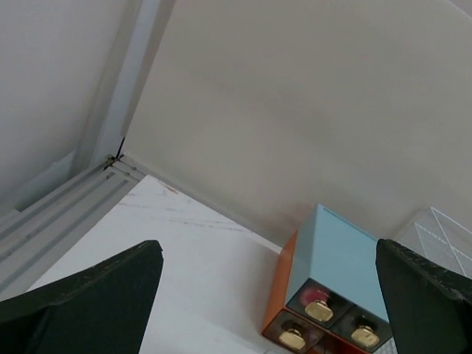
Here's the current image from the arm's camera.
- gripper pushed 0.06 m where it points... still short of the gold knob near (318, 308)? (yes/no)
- Yes.
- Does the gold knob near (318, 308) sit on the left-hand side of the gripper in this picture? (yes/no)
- No.
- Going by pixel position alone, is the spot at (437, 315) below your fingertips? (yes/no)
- Yes.
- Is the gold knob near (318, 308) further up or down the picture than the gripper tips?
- Down.
